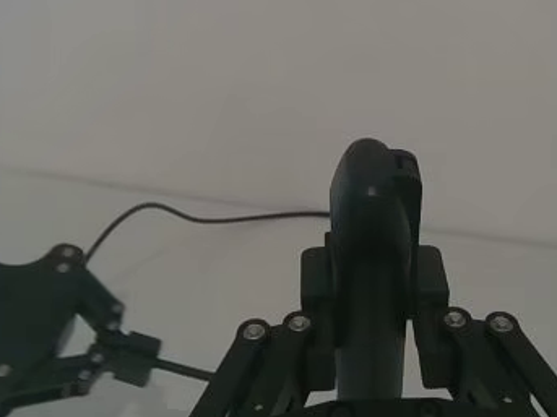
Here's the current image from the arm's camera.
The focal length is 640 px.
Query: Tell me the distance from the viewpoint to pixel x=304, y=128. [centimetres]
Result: Approximately 66.0 centimetres.
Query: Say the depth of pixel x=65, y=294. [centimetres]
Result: Approximately 34.1 centimetres.
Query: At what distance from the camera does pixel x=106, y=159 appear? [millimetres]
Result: Approximately 803 millimetres.
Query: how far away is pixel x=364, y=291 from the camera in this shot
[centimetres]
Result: Approximately 15.3 centimetres.
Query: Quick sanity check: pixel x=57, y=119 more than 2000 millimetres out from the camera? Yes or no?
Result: No.
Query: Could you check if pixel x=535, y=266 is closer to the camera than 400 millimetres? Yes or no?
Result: No.
